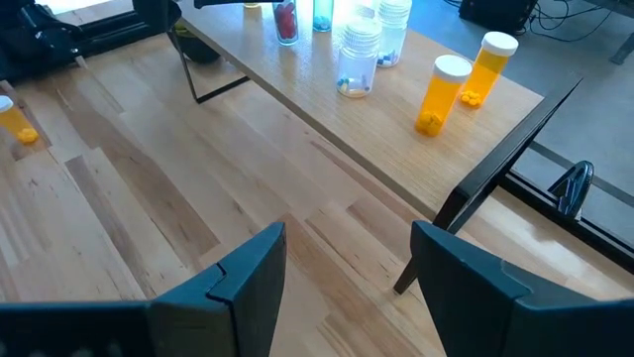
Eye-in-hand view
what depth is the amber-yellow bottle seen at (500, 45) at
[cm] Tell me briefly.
The depth of the amber-yellow bottle seen at (500, 45) is 25.2 cm.

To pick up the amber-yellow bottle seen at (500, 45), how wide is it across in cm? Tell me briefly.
The width of the amber-yellow bottle seen at (500, 45) is 2.3 cm.

